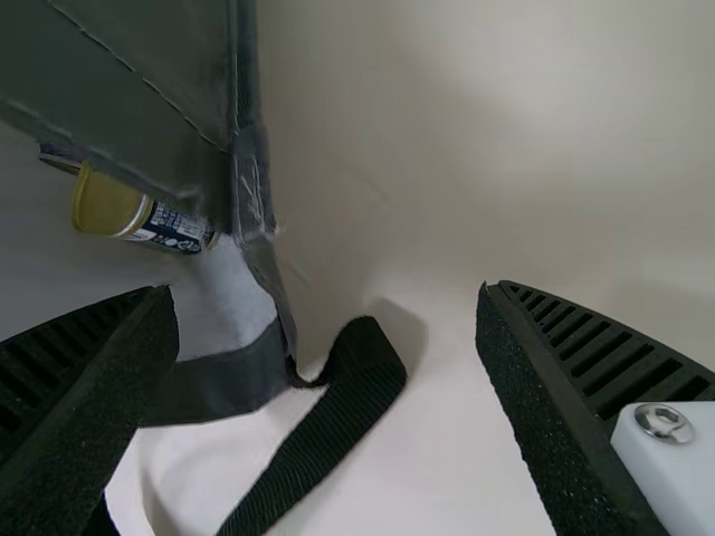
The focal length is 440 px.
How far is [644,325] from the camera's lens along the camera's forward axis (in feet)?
0.454

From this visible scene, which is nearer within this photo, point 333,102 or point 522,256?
point 522,256

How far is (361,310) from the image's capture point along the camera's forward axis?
0.606ft

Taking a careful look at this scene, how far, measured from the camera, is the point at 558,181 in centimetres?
16.0

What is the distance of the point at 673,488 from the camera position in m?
0.052

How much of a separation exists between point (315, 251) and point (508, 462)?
115 millimetres

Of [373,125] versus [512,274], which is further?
[373,125]

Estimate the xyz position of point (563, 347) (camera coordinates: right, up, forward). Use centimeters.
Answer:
(4.0, -1.6, 8.6)

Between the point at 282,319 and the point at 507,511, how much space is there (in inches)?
4.48

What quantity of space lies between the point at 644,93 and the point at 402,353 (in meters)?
0.128

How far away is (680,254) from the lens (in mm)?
138

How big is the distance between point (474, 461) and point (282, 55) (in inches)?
8.67

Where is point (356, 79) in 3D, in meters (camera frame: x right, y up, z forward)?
(-0.001, 0.091, 0.212)

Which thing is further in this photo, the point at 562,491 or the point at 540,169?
the point at 540,169

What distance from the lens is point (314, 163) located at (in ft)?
0.699

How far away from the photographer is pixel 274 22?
0.248 m

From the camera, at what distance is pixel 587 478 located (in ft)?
0.201

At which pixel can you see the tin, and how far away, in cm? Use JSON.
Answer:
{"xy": [113, 204], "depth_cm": 20.4}
